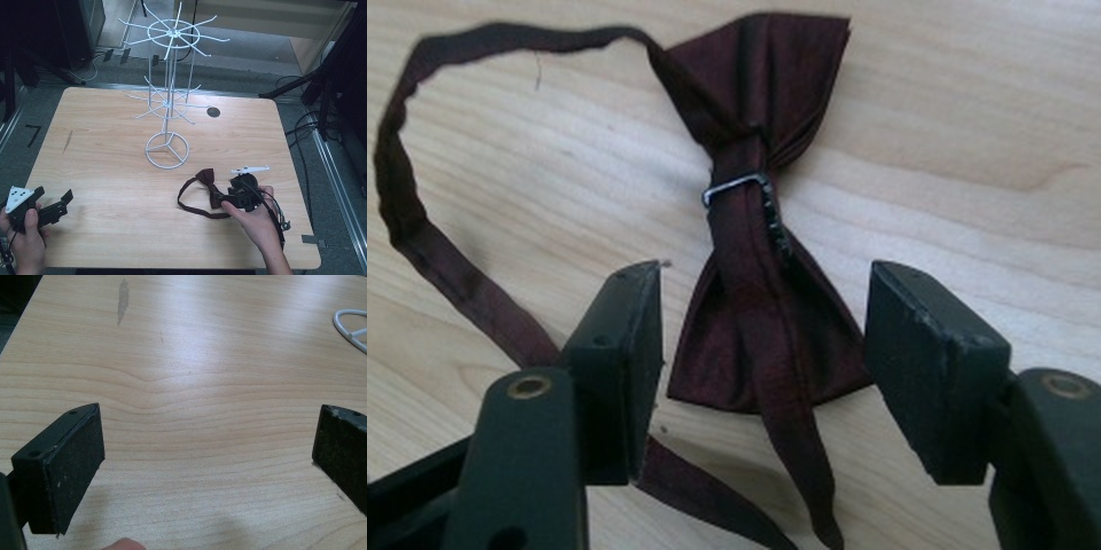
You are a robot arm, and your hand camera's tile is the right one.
<question>Say how far the spot at pixel (537, 259) is from the spot at pixel (423, 136). I need it in meters.</question>
<answer>0.07</answer>
<question>Of the spot at pixel (600, 440) and the small metal clasp at (726, 187), which lies nearer to the camera?</question>
<answer>spot at pixel (600, 440)</answer>
<question>What distance separates the spot at pixel (423, 136) from the camera? I need it in meters.</question>
<answer>0.19</answer>
<question>how much further back is the spot at pixel (537, 259) compared to the spot at pixel (994, 423)
I need it in meters.</question>
<answer>0.10</answer>
